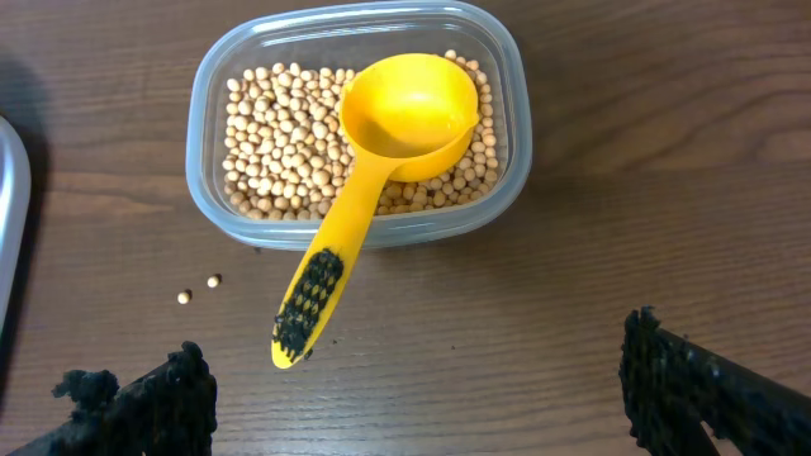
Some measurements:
Operator: pointing at the bowl @ [347, 36]: required horizontal and vertical move
I need it in cm. Use signs: + is right and down.
Robot: [-2.9, -7.3]
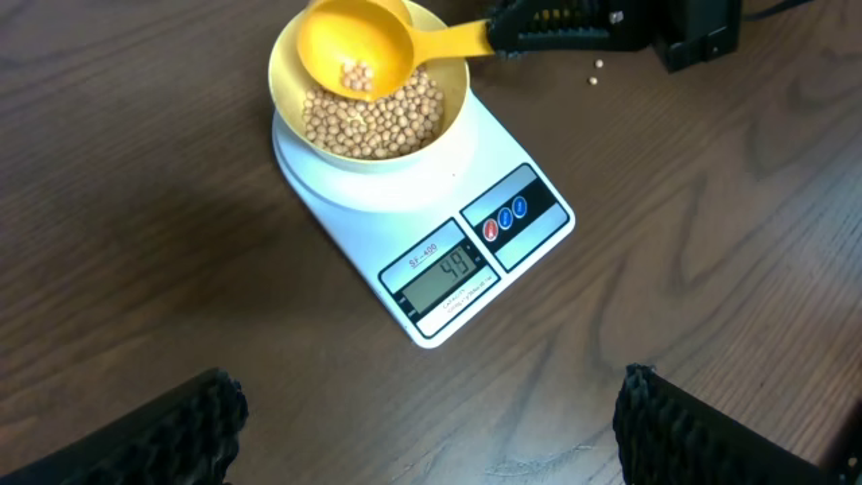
Operator: pointing at the bowl @ [291, 81]: required horizontal and vertical move
I need it in cm. Count right and down as positive.
Robot: [-8.9, -4.4]
